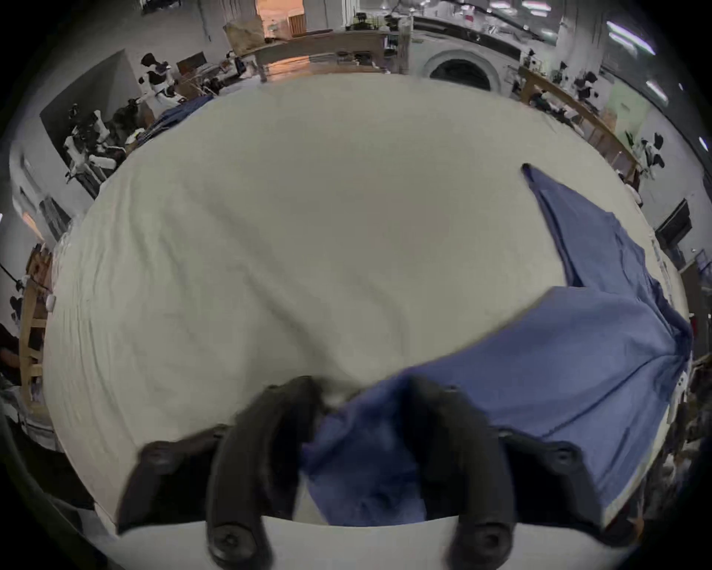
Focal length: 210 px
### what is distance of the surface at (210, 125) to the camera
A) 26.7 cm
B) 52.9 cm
A)

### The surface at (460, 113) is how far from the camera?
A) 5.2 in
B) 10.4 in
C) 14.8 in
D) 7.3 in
B)

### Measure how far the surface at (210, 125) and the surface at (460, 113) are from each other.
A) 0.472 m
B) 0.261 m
A)

